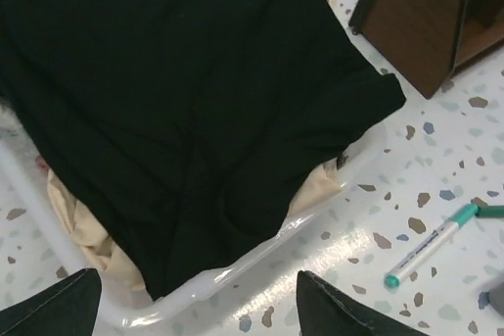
### Determine whether the white basket at column 125, row 308 or the wooden desk organiser at column 432, row 25 is closer to the gripper's fingertip.
The white basket

### Give me the range from the camera to the black cloth at column 182, row 100. Give it in m.
0.280 metres

### Is the black cloth at column 182, row 100 left or right of the gripper, and by how much, in m?
Left: 0.016 metres

